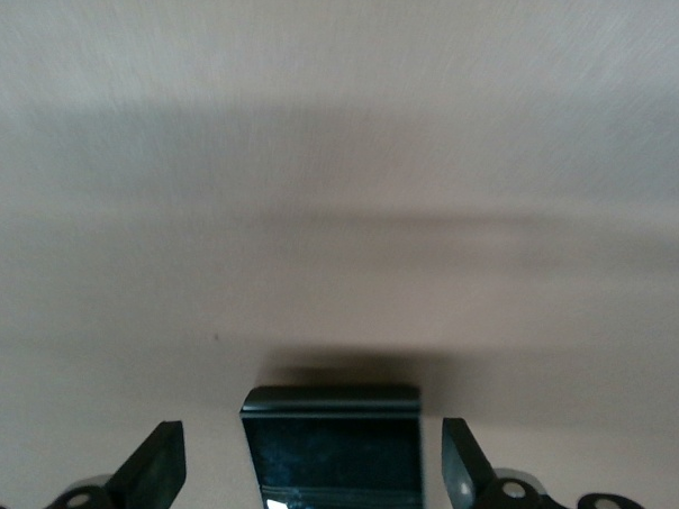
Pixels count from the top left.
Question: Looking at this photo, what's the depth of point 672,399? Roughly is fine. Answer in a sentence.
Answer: It's roughly 16 cm from the lens.

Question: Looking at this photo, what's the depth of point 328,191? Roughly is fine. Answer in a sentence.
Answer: It's roughly 15 cm from the lens.

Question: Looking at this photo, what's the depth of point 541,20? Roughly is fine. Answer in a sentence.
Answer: It's roughly 13 cm from the lens.

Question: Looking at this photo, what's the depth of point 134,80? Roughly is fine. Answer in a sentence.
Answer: It's roughly 15 cm from the lens.

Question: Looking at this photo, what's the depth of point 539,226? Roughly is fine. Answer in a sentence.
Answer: It's roughly 15 cm from the lens.

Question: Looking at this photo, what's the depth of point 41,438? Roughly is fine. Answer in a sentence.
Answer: It's roughly 22 cm from the lens.

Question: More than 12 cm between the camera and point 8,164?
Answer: yes

